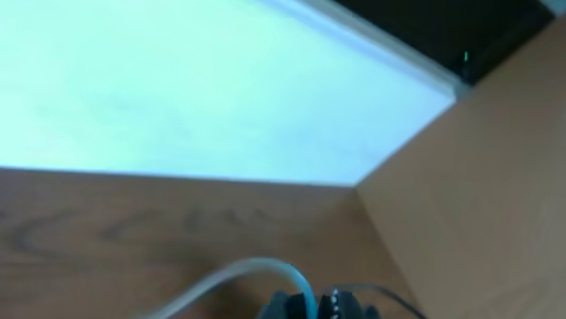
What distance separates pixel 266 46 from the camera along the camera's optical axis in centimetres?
56.9

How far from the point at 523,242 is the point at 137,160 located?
0.760 m

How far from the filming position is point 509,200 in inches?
33.40

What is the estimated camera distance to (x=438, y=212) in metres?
0.957

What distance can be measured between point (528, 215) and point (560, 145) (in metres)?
0.156

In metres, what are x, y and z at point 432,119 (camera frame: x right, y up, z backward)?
(0.361, 0.096, -0.983)

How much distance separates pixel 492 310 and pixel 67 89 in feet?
2.909

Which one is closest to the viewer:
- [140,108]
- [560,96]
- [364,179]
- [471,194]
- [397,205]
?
[140,108]

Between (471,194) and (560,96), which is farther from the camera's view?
(471,194)

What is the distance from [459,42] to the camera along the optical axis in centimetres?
86.1

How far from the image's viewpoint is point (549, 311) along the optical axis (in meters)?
0.781

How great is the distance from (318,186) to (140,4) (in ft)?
2.188

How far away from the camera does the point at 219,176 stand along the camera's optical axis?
805 millimetres

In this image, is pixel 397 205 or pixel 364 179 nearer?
pixel 397 205

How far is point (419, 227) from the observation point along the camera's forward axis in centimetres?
98.8

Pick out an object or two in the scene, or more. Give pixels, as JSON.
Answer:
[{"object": "white cable", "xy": [236, 269]}]

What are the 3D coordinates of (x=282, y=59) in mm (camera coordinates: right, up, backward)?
(0, 143, -604)

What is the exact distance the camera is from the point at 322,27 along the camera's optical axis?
1.923 ft
